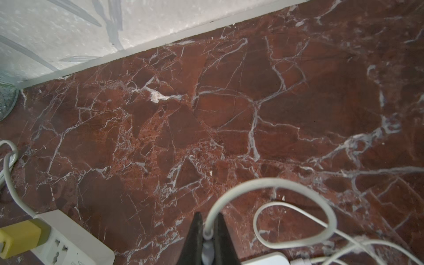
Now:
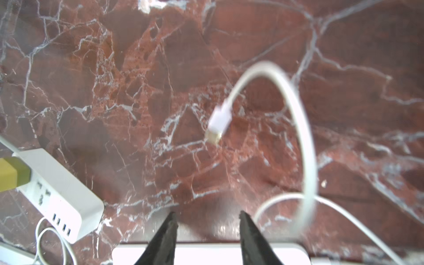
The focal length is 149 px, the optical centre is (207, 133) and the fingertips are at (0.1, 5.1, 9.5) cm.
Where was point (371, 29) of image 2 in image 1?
[282, 105]
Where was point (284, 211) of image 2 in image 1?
[263, 225]
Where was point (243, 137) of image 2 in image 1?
[226, 173]
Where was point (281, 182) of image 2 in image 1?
[256, 202]
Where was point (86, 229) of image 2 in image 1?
out of view
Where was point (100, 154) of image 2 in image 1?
[114, 205]
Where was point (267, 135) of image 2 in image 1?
[241, 170]
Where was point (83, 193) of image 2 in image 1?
[97, 245]
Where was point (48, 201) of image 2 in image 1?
[64, 257]
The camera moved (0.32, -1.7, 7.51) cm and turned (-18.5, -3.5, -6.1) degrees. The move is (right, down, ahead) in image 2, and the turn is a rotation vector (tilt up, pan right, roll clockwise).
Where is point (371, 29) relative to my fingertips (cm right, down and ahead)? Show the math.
Match in image 1: (282, 105)
Lens distortion: small
With the camera's turn undone = (282, 105) rotated by (18.5, 3.5, 6.1) degrees = (309, 58)
Shift in x = 309 − 371 = -62 px
Pixels from centre = 309 − 207 = 102 px
Depth = (focal length × move right − pixels from centre × move ahead) ÷ shift = (149 × 0.32 − 102 × 7.51) ÷ (-62) = (47.68 − 766.02) ÷ (-62) = -718.34 ÷ (-62) = 11.6 cm
Right of the camera ≈ 12.8 cm
Down from the camera ≈ -7.6 cm
From the fingertips = (right, down, depth) − fingertips = (12.8, -7.6, 11.6) − (0.1, 5.1, 9.5) = (12.7, -12.7, 2.1) cm
Would the fingertips close on that exact spot? no
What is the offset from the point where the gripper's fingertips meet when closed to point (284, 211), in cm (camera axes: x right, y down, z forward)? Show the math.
Match in image 1: (263, 225)
Lens distortion: small
With the camera's turn undone = (263, 225) rotated by (18.5, 3.5, 6.1) degrees = (259, 174)
Shift in y = 174 − 211 = -37 px
Pixels from centre = 174 − 133 = 41 px
Depth = (focal length × move down − pixels from centre × move ahead) ÷ shift = (149 × (-1.7) − 41 × 7.51) ÷ (-37) = (-253.3 − 307.91) ÷ (-37) = -561.21 ÷ (-37) = 15.2 cm
Right of the camera ≈ 7.9 cm
Down from the camera ≈ 7.4 cm
From the fingertips = (right, down, depth) − fingertips = (7.9, 7.4, 15.2) − (0.1, 5.1, 9.5) = (7.8, 2.3, 5.7) cm
Would the fingertips close on that exact spot? no
